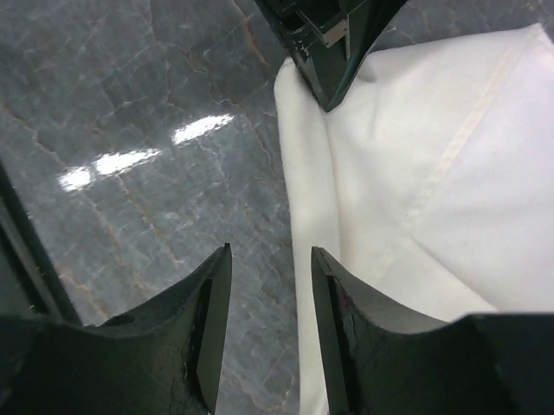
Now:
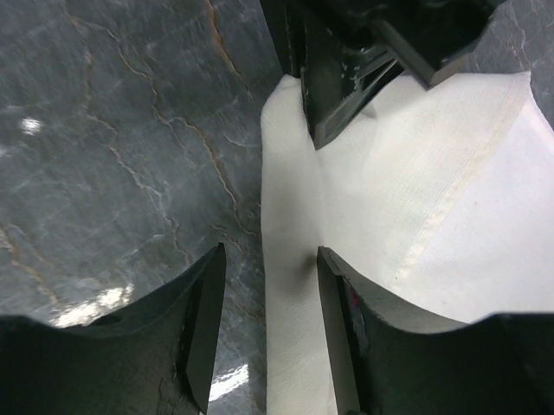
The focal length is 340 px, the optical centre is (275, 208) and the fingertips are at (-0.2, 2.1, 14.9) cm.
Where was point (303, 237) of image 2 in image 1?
[319, 191]
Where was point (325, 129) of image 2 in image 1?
[324, 95]
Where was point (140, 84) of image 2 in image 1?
[200, 78]
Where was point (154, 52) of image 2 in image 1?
[208, 56]
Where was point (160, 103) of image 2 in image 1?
[214, 90]
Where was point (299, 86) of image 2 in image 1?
[293, 64]
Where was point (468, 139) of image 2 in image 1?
[468, 91]
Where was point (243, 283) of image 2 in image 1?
[280, 220]
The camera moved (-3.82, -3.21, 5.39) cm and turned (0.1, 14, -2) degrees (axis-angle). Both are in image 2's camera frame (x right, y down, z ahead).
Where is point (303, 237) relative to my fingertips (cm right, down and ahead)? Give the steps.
In image 1: (319, 191)
Lens distortion: small
Corrected for the turn = (319, 191) rotated by (-0.1, -14, 2) degrees = (236, 192)
Disparity in x = 236 - 303 = -67 px
Pixels from centre = 236 - 275 = -39 px
Depth = (focal length × move right - pixels from centre × move ahead) / disparity = (340 × (-3.82) - (-39) × 5.39) / (-67) = (-1298.8 - (-210.21)) / (-67) = -1088.59 / (-67) = 16.2 cm
Right of the camera = (x - centre x) × depth / focal length = (303 - 275) × 16.2 / 340 = 1.3 cm
Down from the camera = (y - centre y) × depth / focal length = (237 - 208) × 16.2 / 340 = 1.4 cm
Offset = (right, down, depth) - fingertips = (1.3, 1.4, 16.2) - (-0.2, 2.1, 14.9) = (1.5, -0.7, 1.3) cm
Between the fingers? maybe
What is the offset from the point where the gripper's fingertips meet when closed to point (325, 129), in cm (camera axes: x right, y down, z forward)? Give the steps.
In image 1: (324, 95)
Lens distortion: small
Corrected for the turn = (324, 95) rotated by (-0.1, -14, 2) degrees = (244, 97)
Disparity in x = 244 - 325 = -81 px
Pixels from centre = 244 - 275 = -31 px
Depth = (focal length × move right - pixels from centre × move ahead) / disparity = (340 × (-3.82) - (-31) × 5.39) / (-81) = (-1298.8 - (-167.09)) / (-81) = -1131.71 / (-81) = 14.0 cm
Right of the camera = (x - centre x) × depth / focal length = (325 - 275) × 14.0 / 340 = 2.1 cm
Down from the camera = (y - centre y) × depth / focal length = (129 - 208) × 14.0 / 340 = -3.3 cm
Offset = (right, down, depth) - fingertips = (2.1, -3.3, 14.0) - (-0.2, 2.1, 14.9) = (2.3, -5.4, -0.9) cm
Between the fingers? no
